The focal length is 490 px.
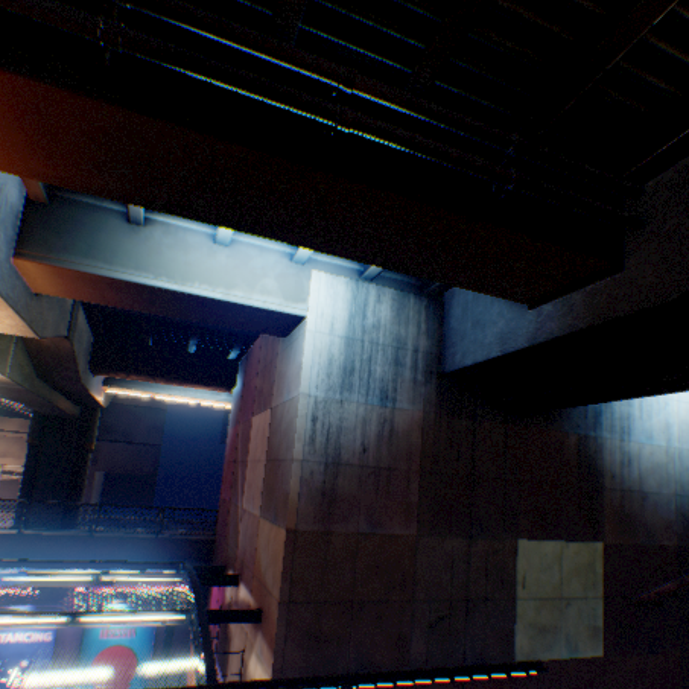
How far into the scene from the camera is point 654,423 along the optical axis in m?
14.9

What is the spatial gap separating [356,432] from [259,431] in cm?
472

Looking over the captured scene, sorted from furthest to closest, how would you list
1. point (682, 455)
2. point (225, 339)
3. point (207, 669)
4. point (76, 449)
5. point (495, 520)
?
point (76, 449) > point (225, 339) > point (682, 455) > point (495, 520) > point (207, 669)

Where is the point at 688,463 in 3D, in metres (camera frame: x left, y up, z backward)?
(-11.01, -3.84, -15.03)

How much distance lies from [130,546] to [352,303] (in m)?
14.9

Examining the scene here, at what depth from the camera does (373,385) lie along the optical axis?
38.5 feet

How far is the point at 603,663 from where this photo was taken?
1226 centimetres

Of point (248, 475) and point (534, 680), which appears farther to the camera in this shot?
point (248, 475)

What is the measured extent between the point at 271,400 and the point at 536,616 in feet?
30.1

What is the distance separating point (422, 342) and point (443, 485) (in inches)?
144

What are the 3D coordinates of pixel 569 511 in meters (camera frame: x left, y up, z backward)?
(-6.26, -4.69, -12.98)

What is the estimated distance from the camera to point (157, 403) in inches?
1591

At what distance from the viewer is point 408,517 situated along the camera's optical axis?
1127cm

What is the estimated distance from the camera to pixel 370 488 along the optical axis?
11.1 meters

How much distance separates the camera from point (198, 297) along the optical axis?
10.9 m

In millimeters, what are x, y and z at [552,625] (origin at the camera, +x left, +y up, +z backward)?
(-5497, -7444, -11981)

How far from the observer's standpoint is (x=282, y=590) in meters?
9.89

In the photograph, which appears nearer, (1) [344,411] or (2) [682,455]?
(1) [344,411]

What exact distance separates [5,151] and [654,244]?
352 inches

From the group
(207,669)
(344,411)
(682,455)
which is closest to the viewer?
(207,669)

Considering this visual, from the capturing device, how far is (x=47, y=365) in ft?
57.4

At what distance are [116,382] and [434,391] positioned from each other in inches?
744
